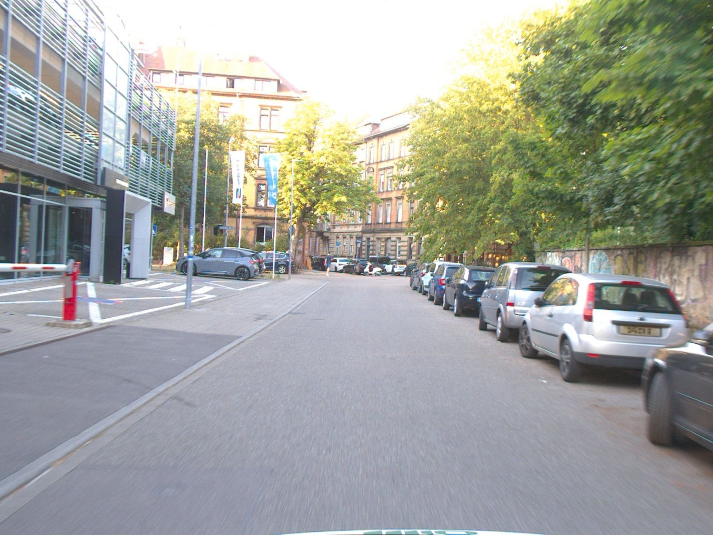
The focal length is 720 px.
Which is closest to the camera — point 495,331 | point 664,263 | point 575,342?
point 575,342

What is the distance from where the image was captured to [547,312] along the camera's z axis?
11121 millimetres

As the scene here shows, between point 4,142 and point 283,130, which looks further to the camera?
point 283,130

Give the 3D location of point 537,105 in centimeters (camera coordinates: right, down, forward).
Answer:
(443, -379, 1747)

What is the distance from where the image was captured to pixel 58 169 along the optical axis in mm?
21586

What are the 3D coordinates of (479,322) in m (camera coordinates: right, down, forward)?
(3.34, 1.42, 19.41)

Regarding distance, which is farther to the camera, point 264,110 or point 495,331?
point 264,110

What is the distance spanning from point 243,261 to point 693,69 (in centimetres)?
3149

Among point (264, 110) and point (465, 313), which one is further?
point (264, 110)

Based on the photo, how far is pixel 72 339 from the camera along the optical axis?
11732mm

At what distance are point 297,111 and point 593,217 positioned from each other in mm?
43803

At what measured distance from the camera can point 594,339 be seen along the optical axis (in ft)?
30.4

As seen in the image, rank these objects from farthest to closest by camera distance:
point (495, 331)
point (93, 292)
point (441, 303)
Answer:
point (441, 303), point (93, 292), point (495, 331)

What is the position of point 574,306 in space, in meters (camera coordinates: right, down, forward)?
(3.06, 0.52, 10.01)

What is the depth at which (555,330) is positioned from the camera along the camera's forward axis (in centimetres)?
1060

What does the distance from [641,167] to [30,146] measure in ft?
58.6

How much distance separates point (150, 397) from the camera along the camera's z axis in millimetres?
7805

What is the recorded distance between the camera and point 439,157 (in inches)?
1284

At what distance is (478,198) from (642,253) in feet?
41.9

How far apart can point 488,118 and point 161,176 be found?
19.1m

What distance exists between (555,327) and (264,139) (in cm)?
6040

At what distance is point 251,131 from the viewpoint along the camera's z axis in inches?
2692

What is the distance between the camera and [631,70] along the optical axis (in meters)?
8.25
